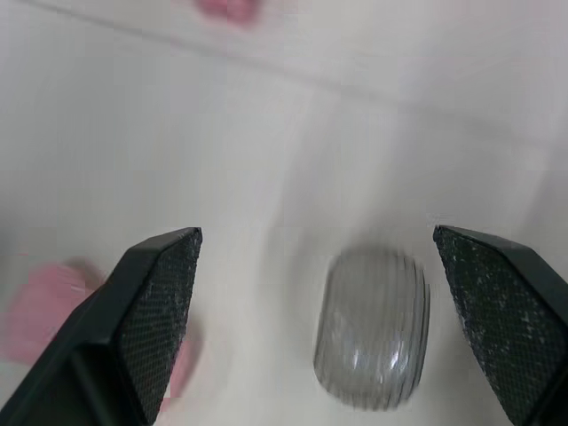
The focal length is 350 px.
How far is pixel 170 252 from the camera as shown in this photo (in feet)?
0.254

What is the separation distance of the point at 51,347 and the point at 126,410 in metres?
0.017

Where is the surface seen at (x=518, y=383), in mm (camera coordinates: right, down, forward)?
(45, 32, 66)

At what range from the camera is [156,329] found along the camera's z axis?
68mm

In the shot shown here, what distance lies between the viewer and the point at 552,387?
2.36 inches

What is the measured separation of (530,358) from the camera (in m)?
0.063

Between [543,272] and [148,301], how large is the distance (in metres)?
0.076

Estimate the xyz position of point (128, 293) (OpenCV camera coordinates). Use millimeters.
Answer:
(-28, 14, 62)

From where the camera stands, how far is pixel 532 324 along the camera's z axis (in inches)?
2.44

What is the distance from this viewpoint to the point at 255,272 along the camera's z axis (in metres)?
0.164

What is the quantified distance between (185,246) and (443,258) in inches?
2.83

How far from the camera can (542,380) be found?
60mm

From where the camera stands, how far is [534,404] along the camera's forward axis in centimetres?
6.2

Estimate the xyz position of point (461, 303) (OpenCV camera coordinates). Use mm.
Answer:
(45, 23, 88)

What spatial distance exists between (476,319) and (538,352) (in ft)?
0.063

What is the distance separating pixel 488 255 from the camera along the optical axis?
0.076m
